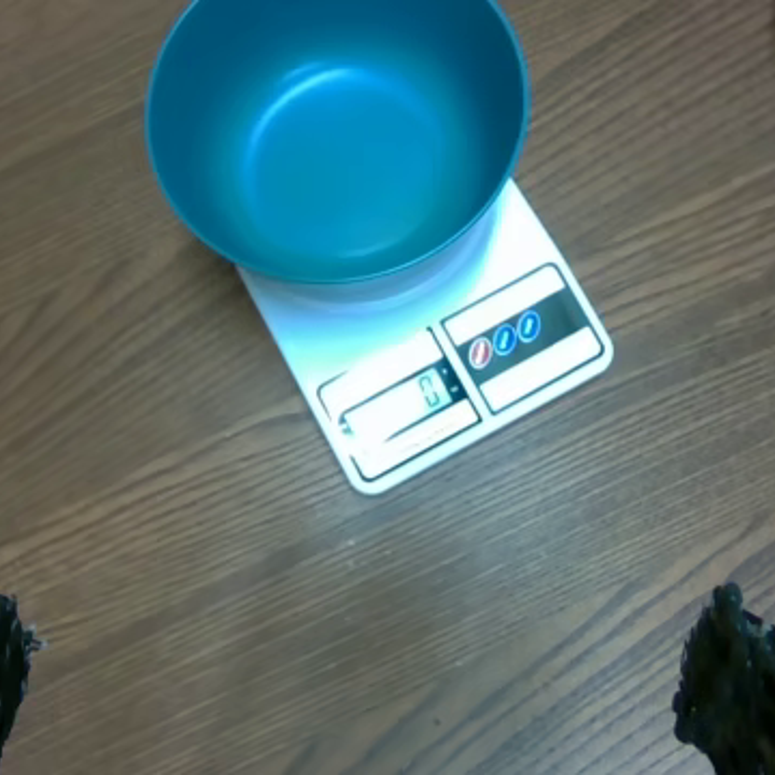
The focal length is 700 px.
<question>After going 0.49 m forward, am I still short of the white scale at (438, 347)?</question>
<answer>no</answer>
<question>After going 0.15 m forward, am I still short of the blue bowl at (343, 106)?</question>
<answer>yes</answer>
<question>Is the blue bowl higher or lower than the gripper's aim point in the wrist camera, and by what distance (metres)?</question>
<answer>0.044 m up</answer>
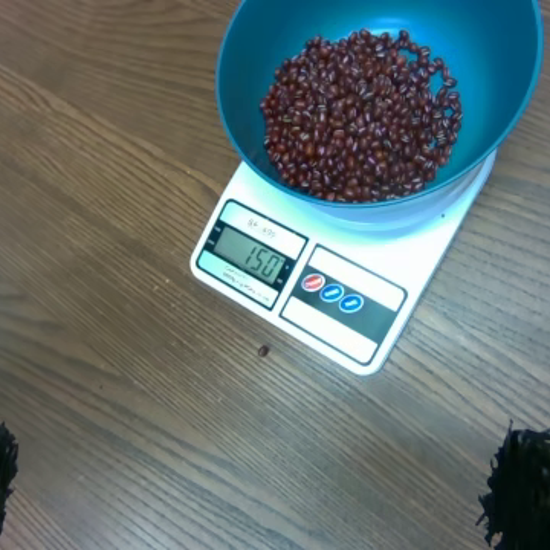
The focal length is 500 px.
<question>After going 0.1 m forward, am I still short of the white scale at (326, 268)?</question>
<answer>yes</answer>
<question>After going 0.14 m forward, am I still short of the blue bowl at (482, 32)?</question>
<answer>yes</answer>
<question>Is the blue bowl higher or lower than the gripper's aim point in the wrist camera, and by what distance (metres)?</question>
<answer>0.080 m up</answer>
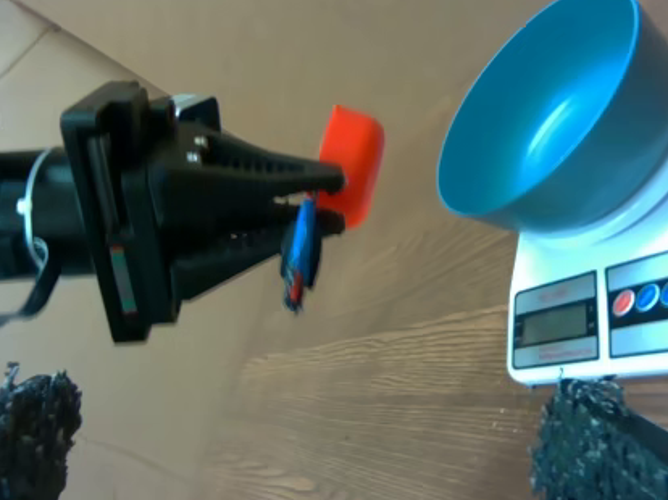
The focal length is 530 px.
<question>After going 0.3 m forward, am I still short of the white scale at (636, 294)?</question>
<answer>no</answer>
<question>After going 0.6 m forward, am I still short of the blue bowl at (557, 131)?</question>
<answer>no</answer>
